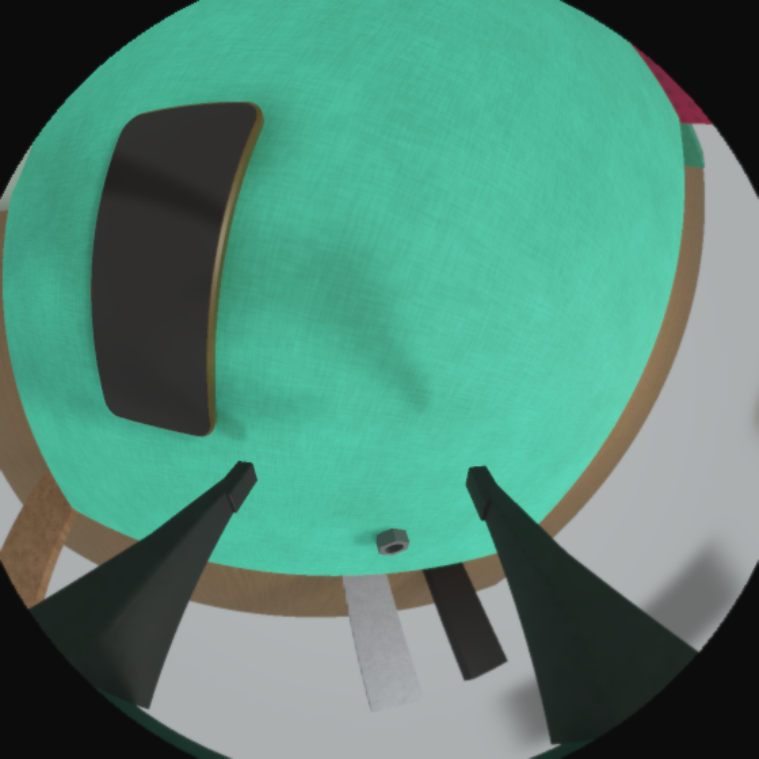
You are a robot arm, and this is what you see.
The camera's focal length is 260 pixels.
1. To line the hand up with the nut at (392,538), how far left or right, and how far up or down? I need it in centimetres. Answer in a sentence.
Lining up the fingers on the nut at (392,538) means moving them 2.0 cm right and 10.5 cm down.
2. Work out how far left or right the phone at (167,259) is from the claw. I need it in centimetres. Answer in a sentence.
In the left-right direction, the phone at (167,259) is displaced from the claw by 7.6 cm left.
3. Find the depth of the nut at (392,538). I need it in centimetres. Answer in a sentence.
Looking through the camera, the nut at (392,538) is about 18.9 cm away.
